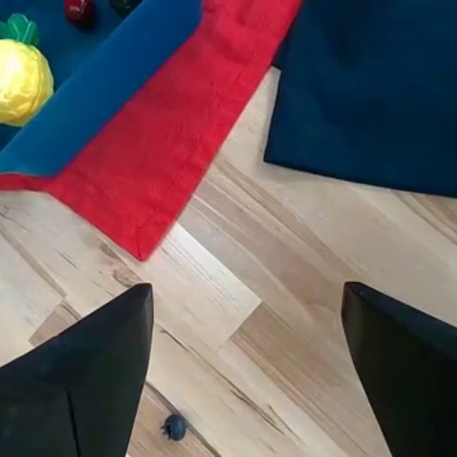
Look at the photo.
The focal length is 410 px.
Where in the image can you see a yellow toy pineapple? Write "absent" for anything that's not in the picture.
Answer:
(12, 79)
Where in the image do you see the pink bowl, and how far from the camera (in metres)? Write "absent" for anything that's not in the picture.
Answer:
absent
